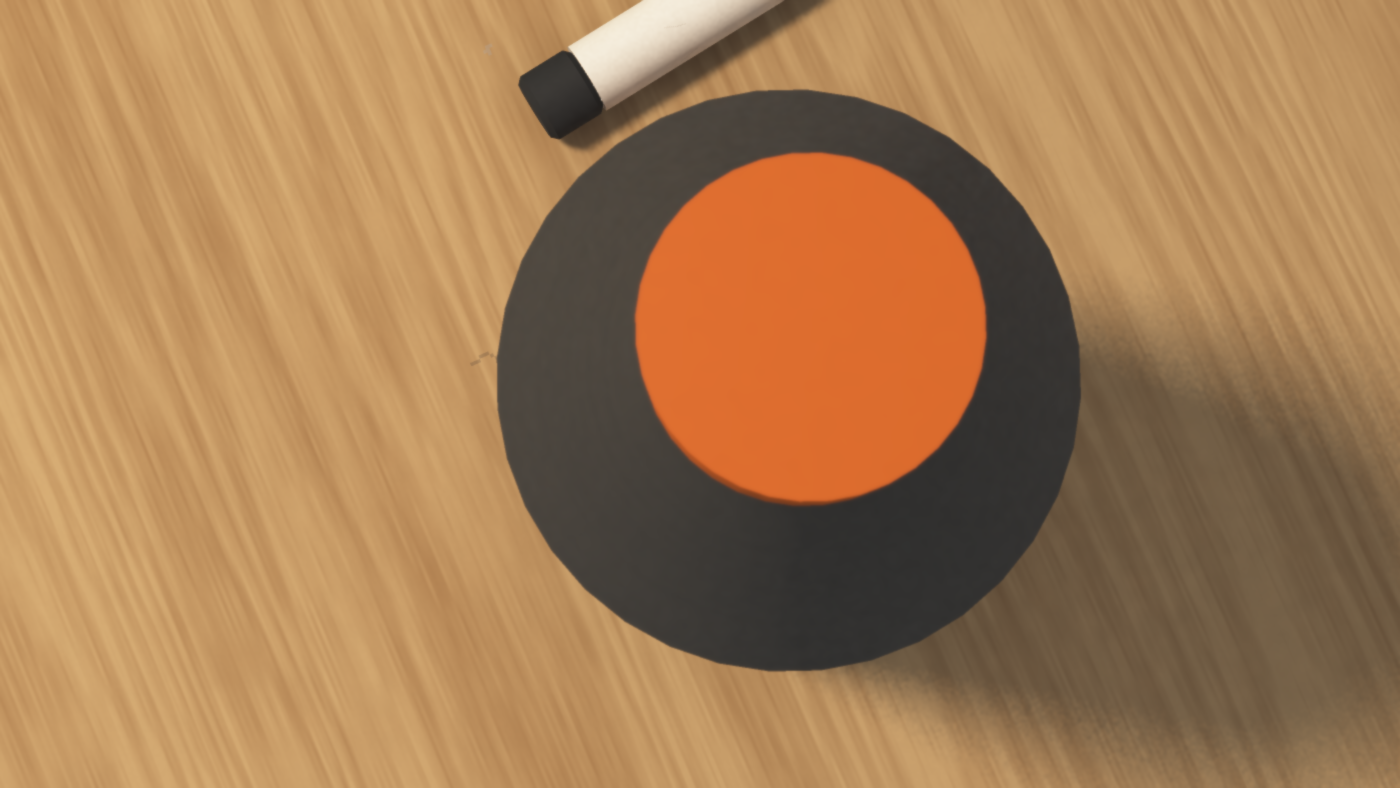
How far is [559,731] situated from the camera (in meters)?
0.353

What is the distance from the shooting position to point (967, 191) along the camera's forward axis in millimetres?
231

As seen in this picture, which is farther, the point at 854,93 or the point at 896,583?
the point at 854,93

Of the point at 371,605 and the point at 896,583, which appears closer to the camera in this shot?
the point at 896,583

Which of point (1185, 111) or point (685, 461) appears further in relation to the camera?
point (1185, 111)

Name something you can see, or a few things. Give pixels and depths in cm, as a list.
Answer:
- bottle [788,380]: 18.8 cm

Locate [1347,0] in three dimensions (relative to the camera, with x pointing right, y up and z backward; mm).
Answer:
(106, 65, -362)

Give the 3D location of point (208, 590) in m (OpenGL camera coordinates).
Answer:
(-0.079, -0.032, -0.355)

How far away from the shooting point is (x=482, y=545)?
355 mm

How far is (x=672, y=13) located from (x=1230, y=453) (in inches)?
4.49

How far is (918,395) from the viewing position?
0.188 meters

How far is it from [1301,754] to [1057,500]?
0.056m

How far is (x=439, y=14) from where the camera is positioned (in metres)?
0.362

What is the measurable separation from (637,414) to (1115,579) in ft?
0.532

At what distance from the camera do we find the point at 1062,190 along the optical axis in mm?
359

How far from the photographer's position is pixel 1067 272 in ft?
1.176

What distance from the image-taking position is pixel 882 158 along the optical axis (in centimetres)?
22.6

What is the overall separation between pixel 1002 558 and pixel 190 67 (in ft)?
0.609
